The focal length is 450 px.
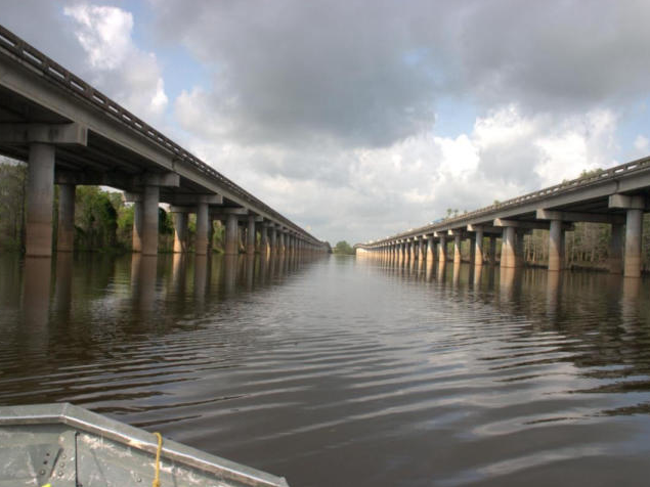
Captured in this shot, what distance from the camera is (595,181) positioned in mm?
41208

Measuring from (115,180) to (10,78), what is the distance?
2327cm

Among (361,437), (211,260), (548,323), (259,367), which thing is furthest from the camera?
(211,260)

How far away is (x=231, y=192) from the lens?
193 feet

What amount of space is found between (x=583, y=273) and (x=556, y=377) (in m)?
55.5

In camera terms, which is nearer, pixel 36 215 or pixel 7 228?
pixel 36 215

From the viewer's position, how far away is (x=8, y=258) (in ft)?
111

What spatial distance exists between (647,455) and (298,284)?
18667mm

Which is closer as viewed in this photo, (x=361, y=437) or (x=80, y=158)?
(x=361, y=437)

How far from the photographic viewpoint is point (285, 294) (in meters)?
17.1

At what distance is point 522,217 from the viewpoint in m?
60.8

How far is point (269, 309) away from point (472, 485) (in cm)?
951

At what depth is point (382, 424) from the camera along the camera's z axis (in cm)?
445

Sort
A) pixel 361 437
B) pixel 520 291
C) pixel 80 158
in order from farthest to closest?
pixel 80 158, pixel 520 291, pixel 361 437

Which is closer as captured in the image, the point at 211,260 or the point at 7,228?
the point at 211,260

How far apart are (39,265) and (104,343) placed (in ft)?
62.6

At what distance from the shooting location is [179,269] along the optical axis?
1125 inches

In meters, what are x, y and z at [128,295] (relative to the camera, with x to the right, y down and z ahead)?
(-6.21, 1.64, 14.14)

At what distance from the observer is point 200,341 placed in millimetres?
7926

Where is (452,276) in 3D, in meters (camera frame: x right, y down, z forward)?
(10.49, 2.74, 36.44)

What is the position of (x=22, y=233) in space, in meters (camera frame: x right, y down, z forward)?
(-37.94, -1.20, 56.16)

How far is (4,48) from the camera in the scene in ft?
66.6

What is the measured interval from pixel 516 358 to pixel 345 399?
394cm
